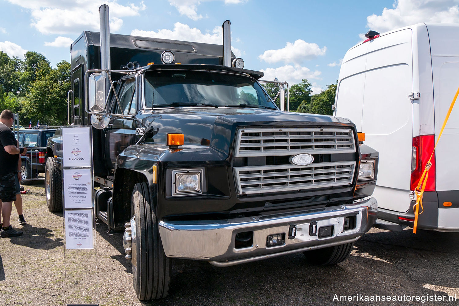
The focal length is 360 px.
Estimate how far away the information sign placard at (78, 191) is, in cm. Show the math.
Endpoints: (78, 168), (78, 208)
Real size ~ 38.1 cm
Apparent size = 208 - 168 = 40 px
Depth = focal length * real size / apparent size = 360 * 38.1 / 40 = 342.9 cm
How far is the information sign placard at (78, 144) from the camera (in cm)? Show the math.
Endpoints: (77, 127), (76, 167)
Real size ~ 38.7 cm
Apparent size = sqrt((77 - 76)**2 + (167 - 127)**2) = 40 px
Depth = focal length * real size / apparent size = 360 * 38.7 / 40 = 348.3 cm
